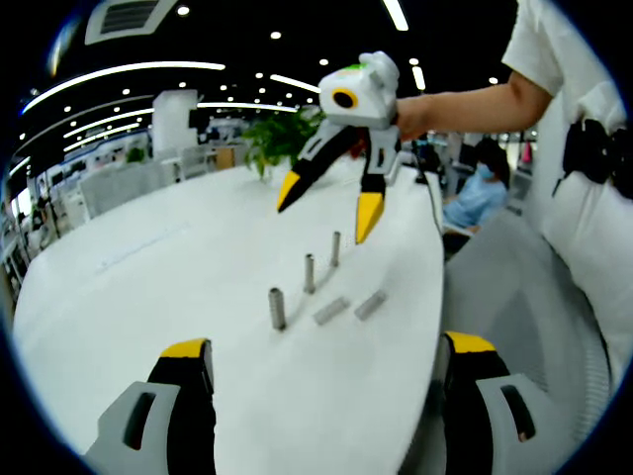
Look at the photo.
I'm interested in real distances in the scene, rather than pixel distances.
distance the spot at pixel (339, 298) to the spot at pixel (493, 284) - 22 centimeters
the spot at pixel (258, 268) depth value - 32 centimeters
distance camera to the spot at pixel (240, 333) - 21 centimeters
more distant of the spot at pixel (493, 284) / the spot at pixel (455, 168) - the spot at pixel (455, 168)
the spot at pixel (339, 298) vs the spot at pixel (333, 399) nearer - the spot at pixel (333, 399)
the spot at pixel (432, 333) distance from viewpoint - 22 centimeters
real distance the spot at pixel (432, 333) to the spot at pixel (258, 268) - 27 centimeters
